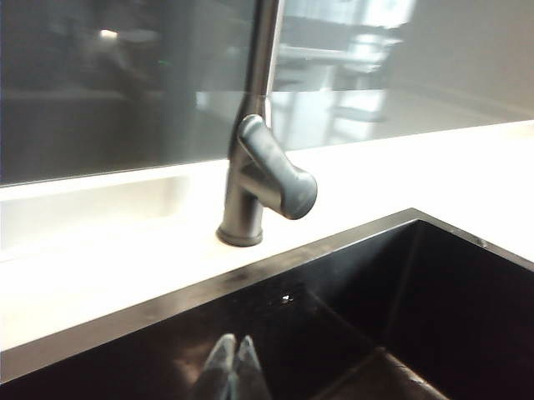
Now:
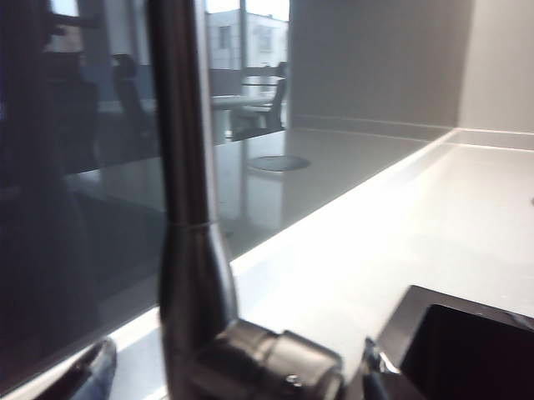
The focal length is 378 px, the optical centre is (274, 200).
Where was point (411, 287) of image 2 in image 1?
[410, 208]
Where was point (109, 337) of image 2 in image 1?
[202, 163]
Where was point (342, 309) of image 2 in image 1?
[351, 206]
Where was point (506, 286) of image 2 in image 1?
[490, 226]
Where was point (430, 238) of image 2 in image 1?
[452, 189]
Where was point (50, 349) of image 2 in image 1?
[171, 158]
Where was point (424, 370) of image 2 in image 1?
[399, 261]
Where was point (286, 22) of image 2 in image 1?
out of view
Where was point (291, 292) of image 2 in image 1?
[321, 190]
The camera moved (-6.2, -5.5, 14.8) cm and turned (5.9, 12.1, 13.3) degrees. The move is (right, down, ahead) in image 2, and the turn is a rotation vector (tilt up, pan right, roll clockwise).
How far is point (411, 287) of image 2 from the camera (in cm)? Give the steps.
In image 1: (410, 208)
Lens distortion: small
Corrected for the turn = (410, 208) rotated by (-5.9, -12.1, -13.3) degrees = (329, 224)
Shift in x = 329 − 411 = -82 px
Pixels from centre = 329 − 274 = 55 px
Depth = (focal length × move right − pixels from centre × move ahead) / shift = (378 × (-6.2) − 55 × 14.8) / (-82) = (-2343.6 − 814) / (-82) = -3157.6 / (-82) = 38.5 cm
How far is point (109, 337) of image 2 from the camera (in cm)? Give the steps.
In image 1: (202, 163)
Lens distortion: small
Corrected for the turn = (202, 163) rotated by (-5.9, -12.1, -13.3) degrees = (113, 229)
Shift in y = 229 − 337 = -108 px
Pixels from centre = 229 − 200 = 29 px
Depth = (focal length × move down − pixels from centre × move ahead) / shift = (378 × (-5.5) − 29 × 14.8) / (-108) = (-2079 − 429.2) / (-108) = -2508.2 / (-108) = 23.2 cm
